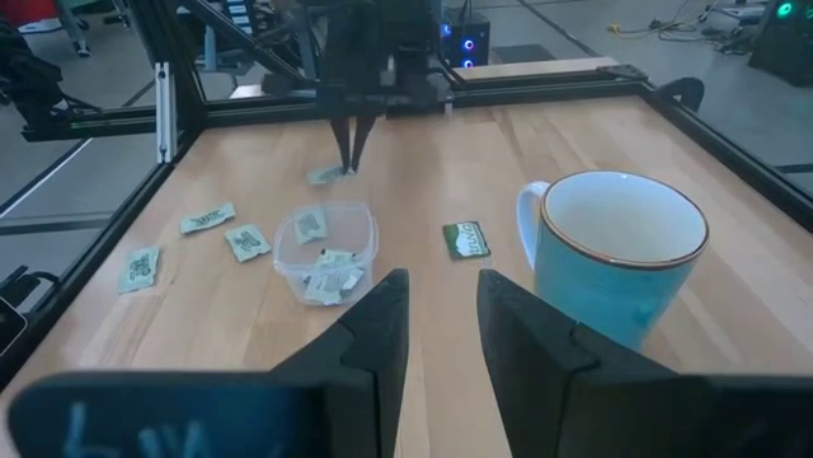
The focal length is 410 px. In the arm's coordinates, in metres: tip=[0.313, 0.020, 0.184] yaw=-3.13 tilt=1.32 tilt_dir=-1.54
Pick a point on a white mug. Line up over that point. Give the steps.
White mug: pixel (620, 248)
Spot straight below the gripper: below the image
Offset right in the image ≈ 0.103 m
Offset up in the image ≈ 0.100 m
Image right, in the arm's axes = (cos(yaw), sin(yaw)) = (cos(-3.13), sin(-3.13)) = (-1.000, -0.012)
Image up, in the arm's axes = (-sin(yaw), cos(yaw)) = (0.012, -1.000)
Move = offset right × image right + offset up × image up = 0.103 × (-1.000, -0.012) + 0.100 × (0.012, -1.000) = (-0.102, -0.101) m
Target = tip + move = (0.313, 0.020) + (-0.102, -0.101) = (0.211, -0.081) m
Length of the move = √((-0.102)² + (-0.101)²) = 0.144 m
Already lined up (within 0.02 m)? 0.144 ≥ 0.02, so no
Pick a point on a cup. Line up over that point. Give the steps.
Cup: pixel (604, 286)
Spot straight below the gripper: below the image
Offset right in the image ≈ 0.096 m
Offset up in the image ≈ 0.093 m
Image right, in the arm's axes = (cos(yaw), sin(yaw)) = (cos(-3.13), sin(-3.13)) = (-1.000, -0.012)
Image up, in the arm's axes = (-sin(yaw), cos(yaw)) = (0.012, -1.000)
Move = offset right × image right + offset up × image up = 0.096 × (-1.000, -0.012) + 0.093 × (0.012, -1.000) = (-0.095, -0.094) m
Target = tip + move = (0.313, 0.020) + (-0.095, -0.094) = (0.218, -0.074) m
Length of the move = √((-0.095)² + (-0.094)²) = 0.134 m
Already lined up (within 0.02 m)? 0.134 ≥ 0.02, so no
